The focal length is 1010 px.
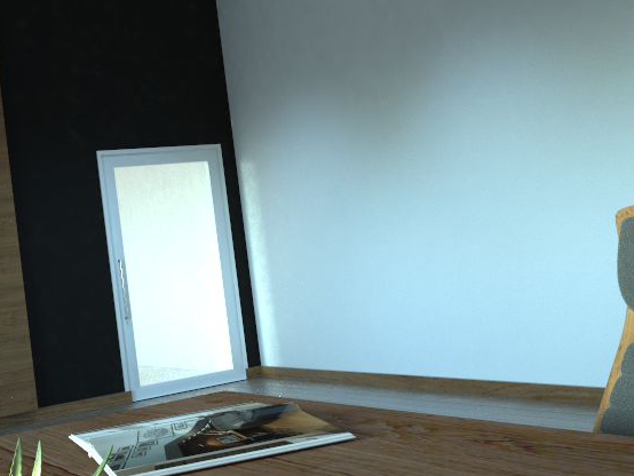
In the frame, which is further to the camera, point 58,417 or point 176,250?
point 176,250

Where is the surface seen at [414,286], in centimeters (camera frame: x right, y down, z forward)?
(70, 35, 733)

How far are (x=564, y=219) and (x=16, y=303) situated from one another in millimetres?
4387

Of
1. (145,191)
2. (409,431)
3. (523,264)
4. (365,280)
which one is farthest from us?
(145,191)

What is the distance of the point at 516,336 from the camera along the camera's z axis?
21.4 feet

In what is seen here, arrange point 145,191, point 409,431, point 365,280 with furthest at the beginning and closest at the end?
1. point 145,191
2. point 365,280
3. point 409,431

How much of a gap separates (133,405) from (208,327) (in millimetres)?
1071

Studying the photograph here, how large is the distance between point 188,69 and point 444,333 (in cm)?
363

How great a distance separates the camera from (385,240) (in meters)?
7.57

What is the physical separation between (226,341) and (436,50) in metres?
3.58

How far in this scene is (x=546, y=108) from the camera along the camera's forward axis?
6.11 meters

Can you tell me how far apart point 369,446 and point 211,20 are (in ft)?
26.7

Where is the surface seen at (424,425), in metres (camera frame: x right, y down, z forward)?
(0.18, 0.31, 1.71)

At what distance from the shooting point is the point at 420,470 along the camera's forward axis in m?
1.38

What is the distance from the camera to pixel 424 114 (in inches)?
278

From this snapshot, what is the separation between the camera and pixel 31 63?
27.4 feet

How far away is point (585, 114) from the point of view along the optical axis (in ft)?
19.3

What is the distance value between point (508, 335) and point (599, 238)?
1.02 m

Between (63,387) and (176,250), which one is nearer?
(63,387)

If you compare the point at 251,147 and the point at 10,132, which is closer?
the point at 10,132

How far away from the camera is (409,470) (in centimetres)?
139

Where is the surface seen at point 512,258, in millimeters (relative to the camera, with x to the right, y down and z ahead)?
(1239, 127, 6484)

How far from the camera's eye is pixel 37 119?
329 inches
